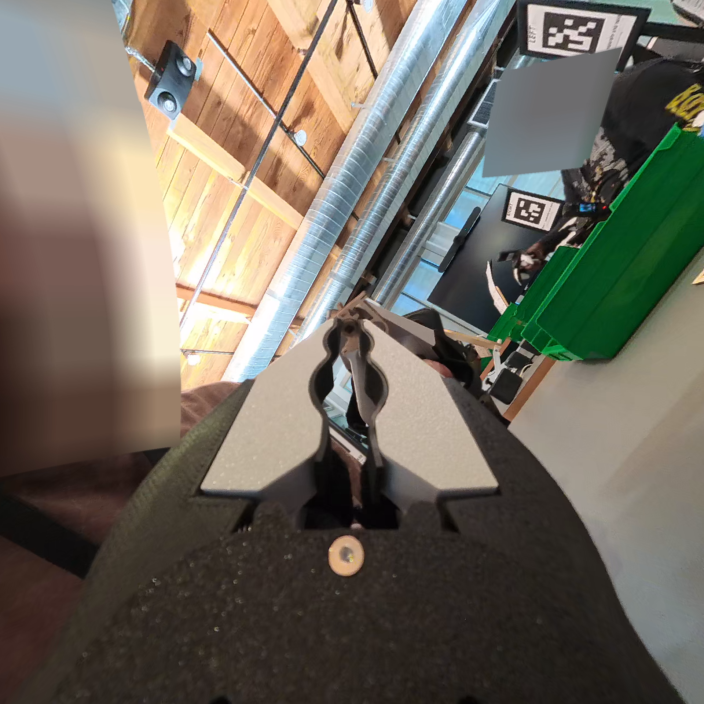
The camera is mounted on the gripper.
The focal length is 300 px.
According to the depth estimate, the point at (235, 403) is 86 millimeters from the camera.
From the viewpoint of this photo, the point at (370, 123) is 2930 millimeters away.
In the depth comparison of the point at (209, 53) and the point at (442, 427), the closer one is the point at (442, 427).
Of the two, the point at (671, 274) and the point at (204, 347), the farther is the point at (204, 347).
